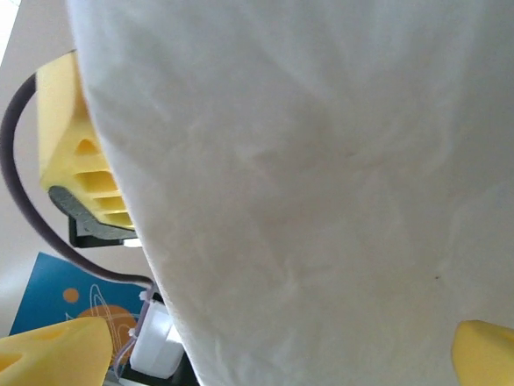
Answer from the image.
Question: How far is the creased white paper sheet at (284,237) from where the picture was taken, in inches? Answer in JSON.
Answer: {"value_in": 4.4}

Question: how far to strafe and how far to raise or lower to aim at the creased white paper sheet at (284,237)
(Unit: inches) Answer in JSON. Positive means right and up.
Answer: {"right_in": 0.0, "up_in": 0.5}

